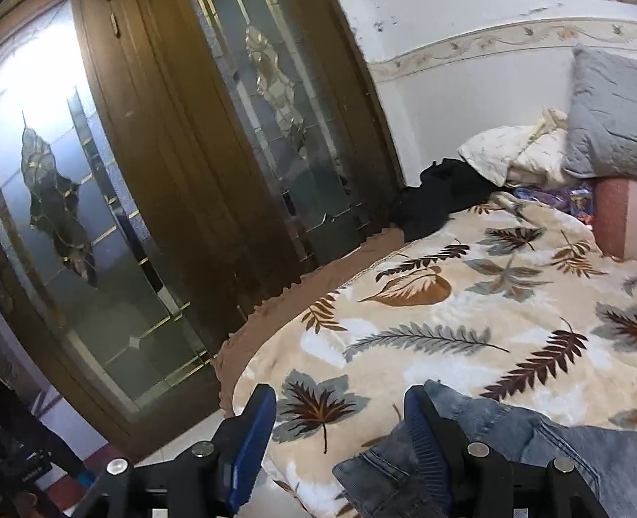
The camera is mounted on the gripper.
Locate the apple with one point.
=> I can't tell, because I don't see any apple.
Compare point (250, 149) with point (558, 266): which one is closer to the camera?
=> point (558, 266)
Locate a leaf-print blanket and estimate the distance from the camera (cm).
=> (480, 318), 42.3 cm
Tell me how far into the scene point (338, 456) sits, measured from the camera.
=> 30.7 cm
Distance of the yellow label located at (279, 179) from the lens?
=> I can't tell, because I don't see any yellow label.
